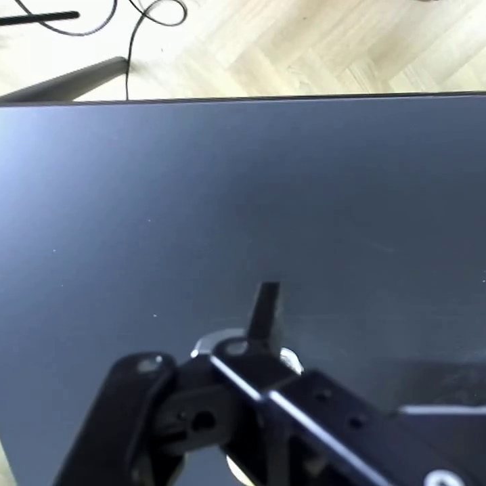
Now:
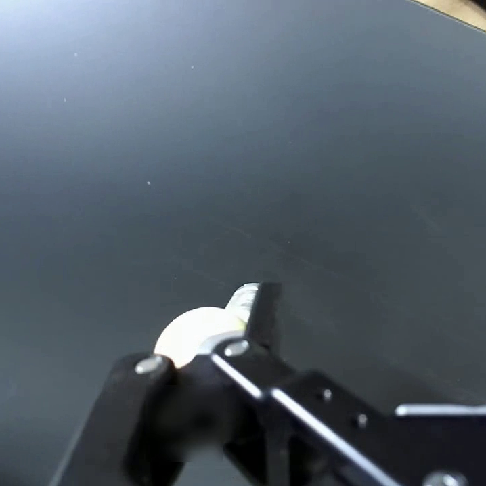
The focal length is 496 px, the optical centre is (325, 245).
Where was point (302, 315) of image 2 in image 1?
[318, 355]
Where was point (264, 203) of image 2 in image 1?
[251, 290]
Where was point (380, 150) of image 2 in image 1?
[321, 215]
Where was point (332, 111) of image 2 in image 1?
[271, 204]
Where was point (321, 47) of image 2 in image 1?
[241, 163]
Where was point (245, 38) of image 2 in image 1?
[179, 182]
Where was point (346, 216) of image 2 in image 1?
[318, 272]
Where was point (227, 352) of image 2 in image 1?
on the gripper
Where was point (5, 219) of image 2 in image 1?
[56, 389]
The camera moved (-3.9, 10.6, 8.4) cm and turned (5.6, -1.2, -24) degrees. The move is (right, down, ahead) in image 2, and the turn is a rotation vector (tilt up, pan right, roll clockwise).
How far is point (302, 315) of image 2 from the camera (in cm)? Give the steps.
In image 1: (318, 355)
Lens distortion: small
With the camera's turn undone = (318, 355) rotated by (-5.6, 1.2, 24) degrees = (273, 395)
Parallax in y = 395 - 315 = 80 px
Pixels from centre = 395 - 245 = 150 px
Depth = (focal length · move down - pixels from centre · move ahead) / parallax = (496 · 10.6 - 150 · 8.4) / 80 = (5257.6 - 1260) / 80 = 3997.6 / 80 = 50.0 cm
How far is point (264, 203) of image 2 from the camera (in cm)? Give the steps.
In image 1: (251, 290)
Lens distortion: small
With the camera's turn undone = (251, 290) rotated by (-5.6, 1.2, 24) degrees = (239, 305)
Parallax in y = 305 - 203 = 102 px
Pixels from centre = 305 - 245 = 60 px
Depth = (focal length · move down - pixels from centre · move ahead) / parallax = (496 · 10.6 - 60 · 8.4) / 102 = (5257.6 - 504) / 102 = 4753.6 / 102 = 46.6 cm
